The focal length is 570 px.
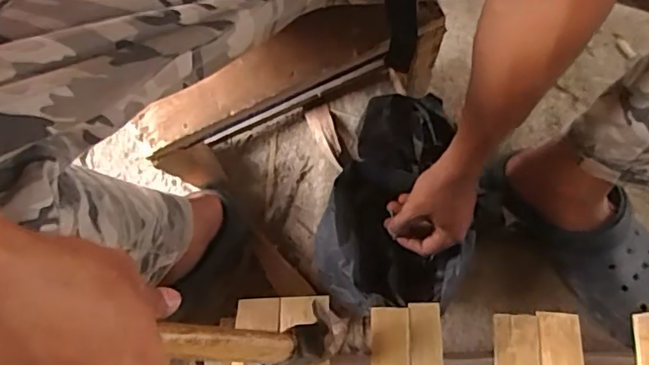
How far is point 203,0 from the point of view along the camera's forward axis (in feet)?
1.191

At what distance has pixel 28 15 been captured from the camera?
32.0cm

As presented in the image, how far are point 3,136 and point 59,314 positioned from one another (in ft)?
0.416

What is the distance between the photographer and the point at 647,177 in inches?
20.80

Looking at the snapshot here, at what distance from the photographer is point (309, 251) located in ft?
2.376

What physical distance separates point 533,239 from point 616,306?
113 millimetres

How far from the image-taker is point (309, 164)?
753 millimetres

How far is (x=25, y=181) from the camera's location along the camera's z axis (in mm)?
352

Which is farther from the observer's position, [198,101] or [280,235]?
[280,235]

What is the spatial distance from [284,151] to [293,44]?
240 millimetres

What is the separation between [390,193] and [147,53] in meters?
0.375

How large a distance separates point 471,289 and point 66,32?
531 millimetres

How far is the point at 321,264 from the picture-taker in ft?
2.135

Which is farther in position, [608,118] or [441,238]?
[441,238]

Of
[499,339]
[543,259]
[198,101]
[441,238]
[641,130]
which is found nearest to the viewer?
[499,339]

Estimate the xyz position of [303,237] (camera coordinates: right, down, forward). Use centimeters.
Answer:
(-2.7, 7.0, 73.2)

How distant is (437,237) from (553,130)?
24.5 cm

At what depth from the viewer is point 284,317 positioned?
0.431 meters

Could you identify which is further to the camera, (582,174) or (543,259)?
(543,259)

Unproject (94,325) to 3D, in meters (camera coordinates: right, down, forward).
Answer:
(-0.098, 0.061, 0.246)

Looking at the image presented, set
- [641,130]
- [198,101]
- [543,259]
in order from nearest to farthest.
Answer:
[641,130]
[198,101]
[543,259]

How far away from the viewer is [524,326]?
41.9cm

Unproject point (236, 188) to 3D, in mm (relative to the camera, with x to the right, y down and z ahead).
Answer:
(-115, 7, 752)
